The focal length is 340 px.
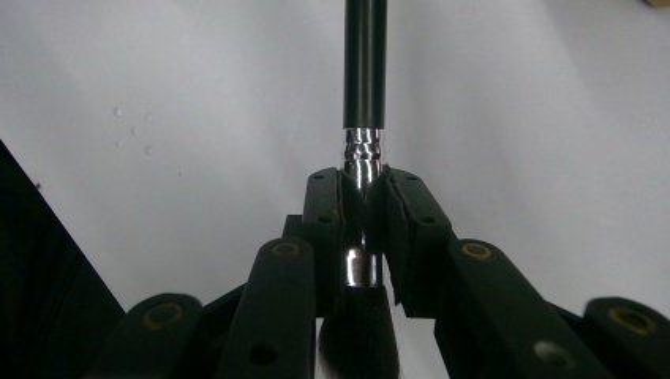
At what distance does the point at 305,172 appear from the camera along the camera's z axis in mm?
162

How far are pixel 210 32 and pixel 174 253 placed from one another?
10.6 cm

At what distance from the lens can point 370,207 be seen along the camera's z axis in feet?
0.31

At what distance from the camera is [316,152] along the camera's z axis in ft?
0.53

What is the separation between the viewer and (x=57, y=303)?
0.25m

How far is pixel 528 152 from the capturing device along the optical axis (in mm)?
160

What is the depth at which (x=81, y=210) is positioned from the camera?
0.539ft

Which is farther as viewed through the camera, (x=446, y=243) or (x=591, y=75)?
(x=591, y=75)

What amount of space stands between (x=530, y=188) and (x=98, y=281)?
21.9 centimetres

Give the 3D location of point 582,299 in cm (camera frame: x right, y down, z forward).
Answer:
(12.3, 5.5, 16.9)

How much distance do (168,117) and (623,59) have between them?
0.689ft

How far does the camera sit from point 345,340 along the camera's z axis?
8.8 centimetres

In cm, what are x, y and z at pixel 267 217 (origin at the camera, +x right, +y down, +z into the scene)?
(-3.2, 1.4, 16.5)

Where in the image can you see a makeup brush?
(364, 63)

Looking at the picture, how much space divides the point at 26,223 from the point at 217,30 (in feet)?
0.67

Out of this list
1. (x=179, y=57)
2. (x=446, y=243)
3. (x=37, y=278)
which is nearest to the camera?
(x=446, y=243)

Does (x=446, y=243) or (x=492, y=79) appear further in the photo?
(x=492, y=79)

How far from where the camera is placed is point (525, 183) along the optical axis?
0.16m
